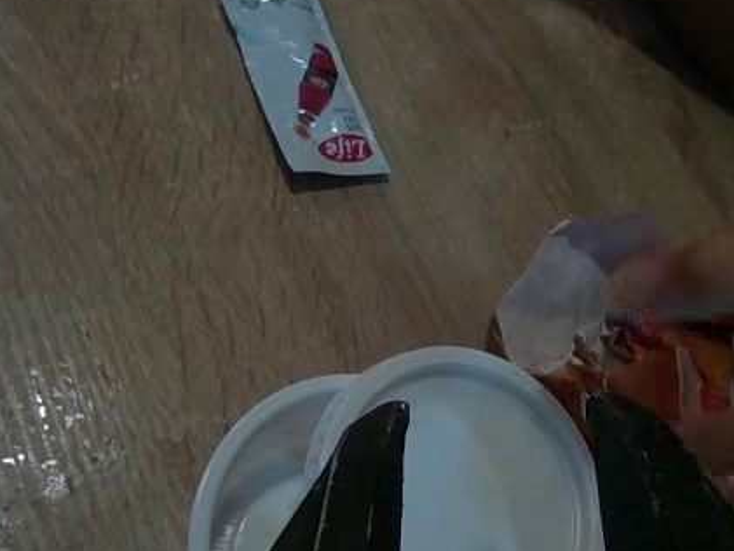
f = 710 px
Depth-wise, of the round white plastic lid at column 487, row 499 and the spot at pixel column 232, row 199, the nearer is the round white plastic lid at column 487, row 499.
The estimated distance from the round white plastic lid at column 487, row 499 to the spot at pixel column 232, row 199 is 126 mm.
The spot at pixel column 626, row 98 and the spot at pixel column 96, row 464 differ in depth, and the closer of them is the spot at pixel column 96, row 464.
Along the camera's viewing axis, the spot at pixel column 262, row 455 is 179 mm out.
